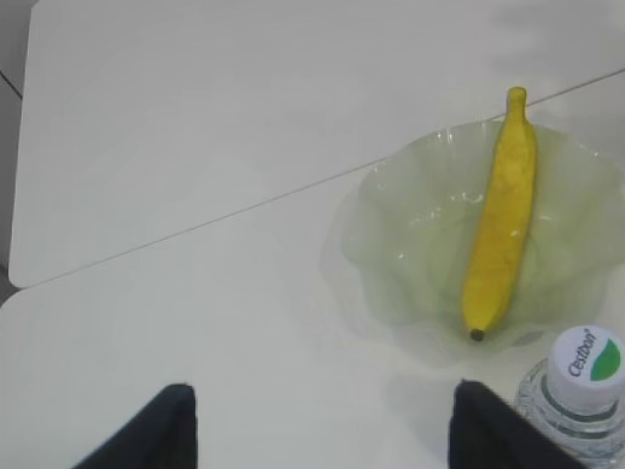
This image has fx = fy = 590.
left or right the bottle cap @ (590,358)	Right
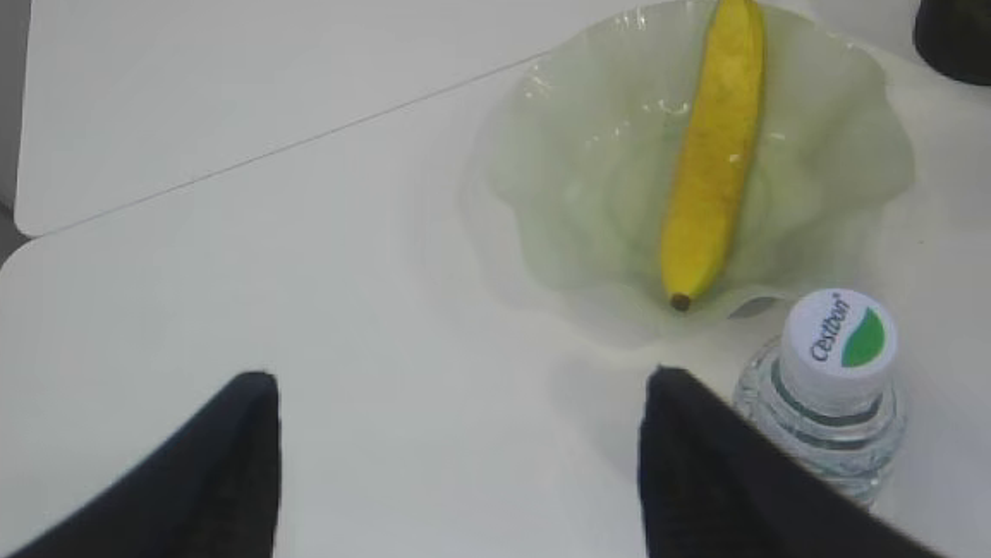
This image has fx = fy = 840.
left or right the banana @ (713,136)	Right
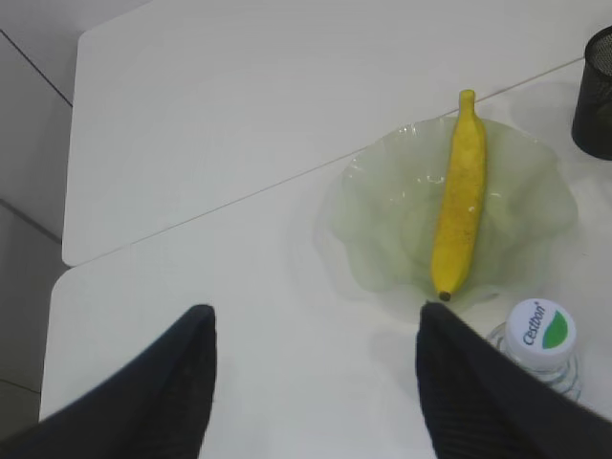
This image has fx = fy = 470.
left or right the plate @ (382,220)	Right
